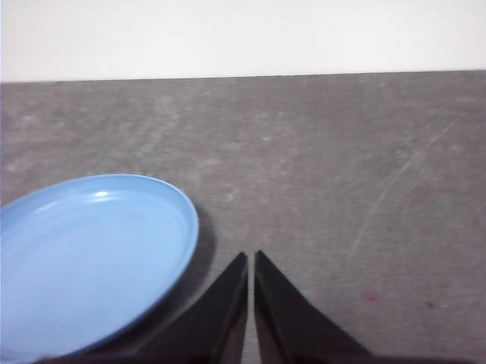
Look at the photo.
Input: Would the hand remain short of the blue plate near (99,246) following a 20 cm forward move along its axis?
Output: No.
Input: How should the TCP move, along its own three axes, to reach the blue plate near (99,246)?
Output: Left: 5.2 in, down: 3.6 in, forward: 6.2 in.
